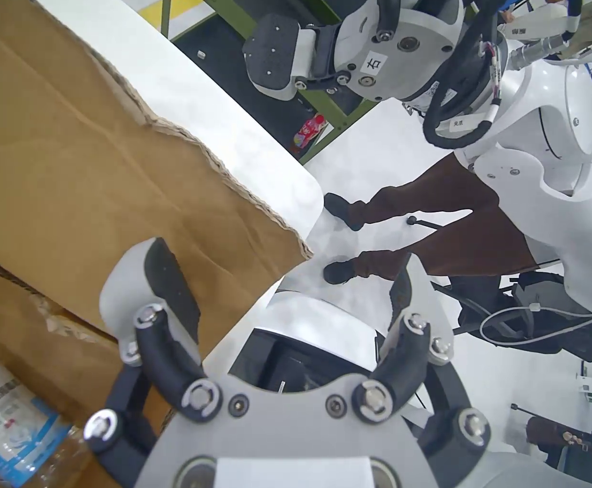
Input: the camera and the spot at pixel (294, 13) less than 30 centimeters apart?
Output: No
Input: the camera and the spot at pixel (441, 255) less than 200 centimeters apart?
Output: Yes
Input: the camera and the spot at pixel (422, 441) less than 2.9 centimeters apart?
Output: No
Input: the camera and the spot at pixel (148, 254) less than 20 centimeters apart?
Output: Yes
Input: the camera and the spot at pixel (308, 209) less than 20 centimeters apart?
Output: No
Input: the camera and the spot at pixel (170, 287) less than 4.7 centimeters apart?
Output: No
